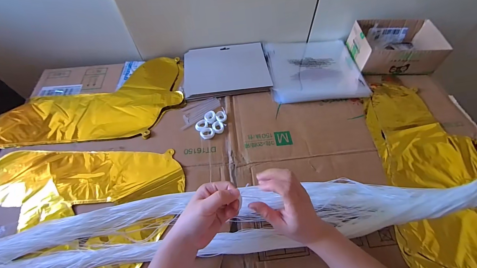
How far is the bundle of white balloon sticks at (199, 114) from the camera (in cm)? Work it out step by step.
Edge pixels: (183, 119), (219, 100)
True size ≈ 9.2 cm
Size in the image = √((219 − 183)² + (119 − 100)²) = 41 px
Focal length ≈ 230 px
Distance from the camera = focal length × true size / size in the image = 230 × 9.2 / 41 = 51.6 cm
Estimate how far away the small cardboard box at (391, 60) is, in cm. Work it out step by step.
Edge pixels: (346, 47), (451, 47)
True size ≈ 25.5 cm
Size in the image = 451 − 346 = 105 px
Distance from the camera = focal length × true size / size in the image = 230 × 25.5 / 105 = 55.9 cm
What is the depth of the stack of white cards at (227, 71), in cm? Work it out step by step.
Edge pixels: (182, 86), (270, 74)
True size ≈ 22.2 cm
Size in the image = √((270 − 182)² + (86 − 74)²) = 89 px
Distance from the camera = focal length × true size / size in the image = 230 × 22.2 / 89 = 57.4 cm
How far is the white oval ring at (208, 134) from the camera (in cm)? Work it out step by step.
Edge pixels: (199, 133), (214, 133)
True size ≈ 3.2 cm
Size in the image = 214 − 199 = 15 px
Distance from the camera = focal length × true size / size in the image = 230 × 3.2 / 15 = 49.1 cm
